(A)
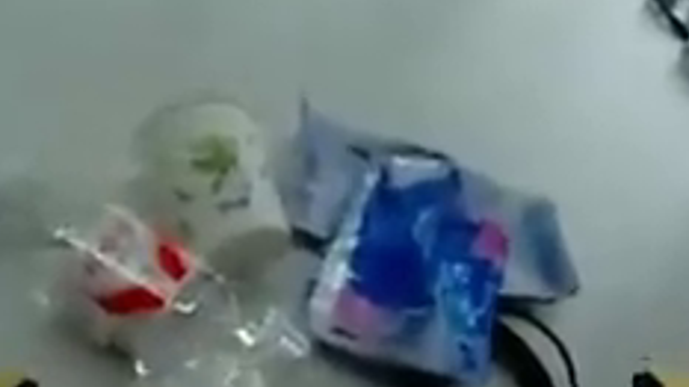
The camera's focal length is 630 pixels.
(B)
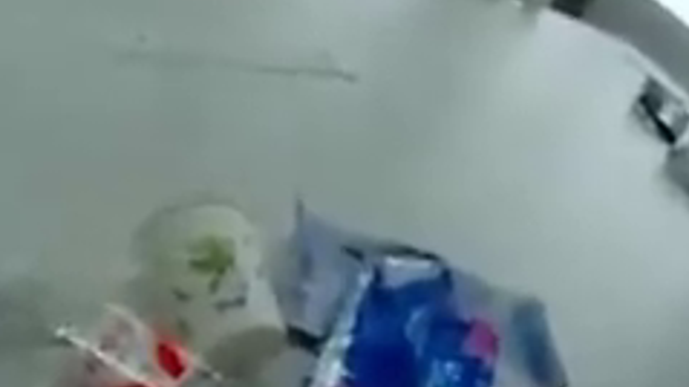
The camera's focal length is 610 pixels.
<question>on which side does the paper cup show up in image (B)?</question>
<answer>Left.</answer>
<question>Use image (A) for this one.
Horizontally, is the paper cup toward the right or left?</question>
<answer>Left.</answer>
